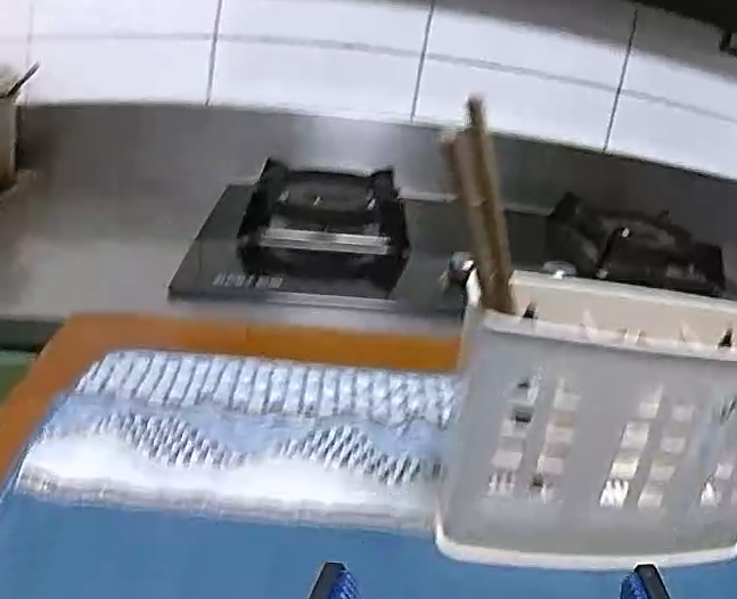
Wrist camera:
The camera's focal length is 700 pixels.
measured depth of the spot at pixel (x=354, y=67):
42.0 inches
measured depth of the spot at pixel (x=272, y=383):
19.8 inches
measured depth of the spot at pixel (x=551, y=128):
43.7 inches
measured depth of the spot at pixel (x=644, y=10):
40.3 inches
measured depth of the spot at pixel (x=415, y=598):
13.0 inches
measured depth of the spot at pixel (x=539, y=314):
14.3 inches
the spot at pixel (x=612, y=538) distance to camera:
13.9 inches
